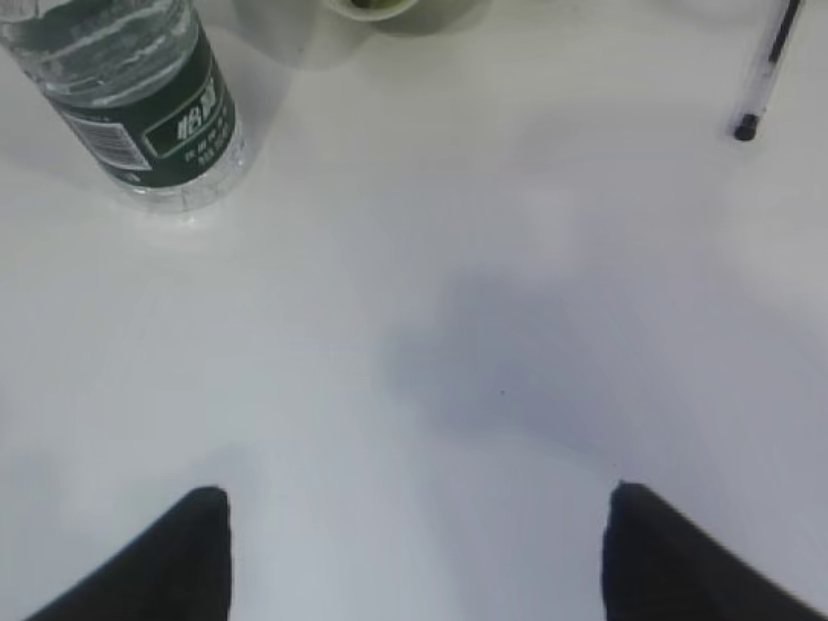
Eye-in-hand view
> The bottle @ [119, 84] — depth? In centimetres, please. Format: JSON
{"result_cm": 23.4}
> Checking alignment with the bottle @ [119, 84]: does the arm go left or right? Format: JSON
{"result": "left"}
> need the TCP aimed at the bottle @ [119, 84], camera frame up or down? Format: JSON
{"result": "up"}
